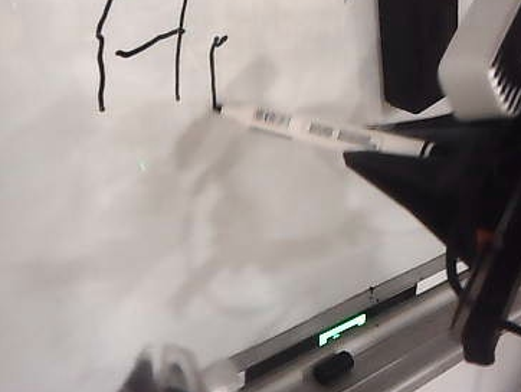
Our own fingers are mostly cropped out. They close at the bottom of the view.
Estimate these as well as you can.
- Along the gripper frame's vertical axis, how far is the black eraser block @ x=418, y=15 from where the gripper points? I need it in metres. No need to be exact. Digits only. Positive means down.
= 0.07
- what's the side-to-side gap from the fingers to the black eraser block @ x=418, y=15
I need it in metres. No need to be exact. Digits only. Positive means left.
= -0.14
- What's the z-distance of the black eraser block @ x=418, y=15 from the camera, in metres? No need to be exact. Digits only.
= 0.43
